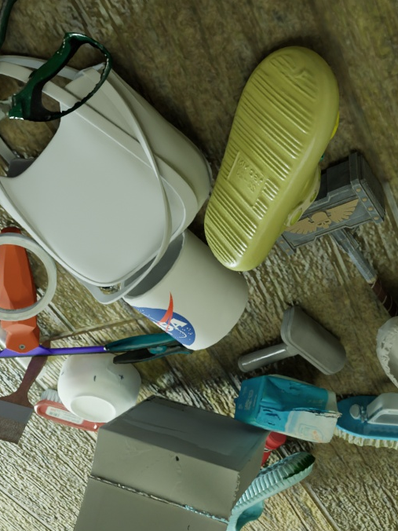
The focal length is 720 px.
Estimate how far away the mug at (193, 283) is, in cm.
72.1
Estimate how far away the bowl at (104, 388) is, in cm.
90.1
